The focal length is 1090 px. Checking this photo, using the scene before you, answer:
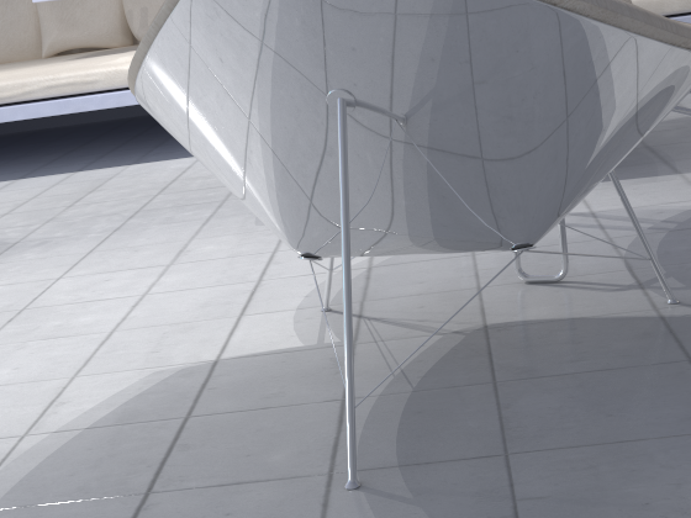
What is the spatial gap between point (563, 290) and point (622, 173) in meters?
1.03

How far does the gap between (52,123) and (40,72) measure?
1.85m

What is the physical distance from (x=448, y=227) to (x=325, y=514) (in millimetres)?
444

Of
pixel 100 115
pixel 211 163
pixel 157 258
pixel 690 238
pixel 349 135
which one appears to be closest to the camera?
pixel 349 135

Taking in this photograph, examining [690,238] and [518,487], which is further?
[690,238]

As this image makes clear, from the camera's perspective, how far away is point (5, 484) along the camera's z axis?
154 centimetres

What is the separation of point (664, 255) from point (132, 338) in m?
1.05

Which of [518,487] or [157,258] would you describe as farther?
[157,258]

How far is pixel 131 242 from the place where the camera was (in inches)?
118

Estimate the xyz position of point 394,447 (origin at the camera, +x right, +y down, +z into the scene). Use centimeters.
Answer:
(7, 25, 147)

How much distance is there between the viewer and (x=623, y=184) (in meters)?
2.82

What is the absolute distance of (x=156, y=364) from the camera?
1.96 meters

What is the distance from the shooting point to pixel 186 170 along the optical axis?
4.09 m

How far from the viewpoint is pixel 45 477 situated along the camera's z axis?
5.07 feet

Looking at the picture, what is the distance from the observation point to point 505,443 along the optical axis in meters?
1.43

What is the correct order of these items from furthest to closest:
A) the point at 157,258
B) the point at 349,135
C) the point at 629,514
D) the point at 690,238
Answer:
1. the point at 157,258
2. the point at 690,238
3. the point at 349,135
4. the point at 629,514

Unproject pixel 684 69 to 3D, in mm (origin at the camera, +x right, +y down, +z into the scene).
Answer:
(446, -249, 1424)

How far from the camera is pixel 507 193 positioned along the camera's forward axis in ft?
4.83

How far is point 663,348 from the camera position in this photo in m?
1.67

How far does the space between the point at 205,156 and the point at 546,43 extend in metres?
0.56

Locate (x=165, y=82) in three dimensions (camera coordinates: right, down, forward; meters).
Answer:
(-0.25, -0.24, 1.52)

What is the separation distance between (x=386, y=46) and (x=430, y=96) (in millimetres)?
91

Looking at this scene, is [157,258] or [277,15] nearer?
[277,15]
